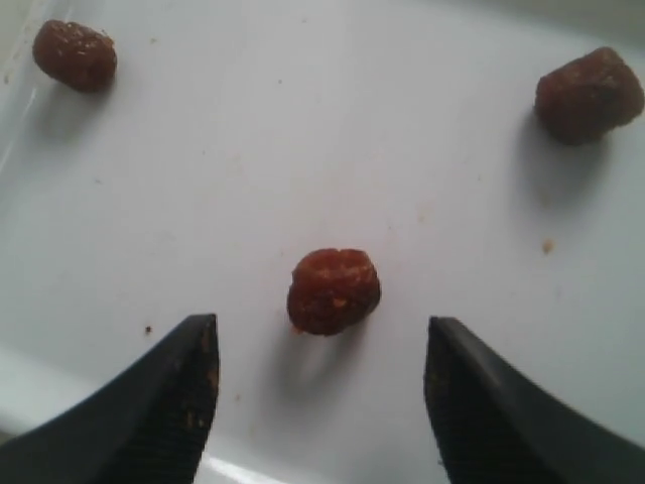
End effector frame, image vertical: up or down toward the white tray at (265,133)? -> up
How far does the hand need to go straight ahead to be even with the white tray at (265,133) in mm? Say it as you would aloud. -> sixty-six millimetres
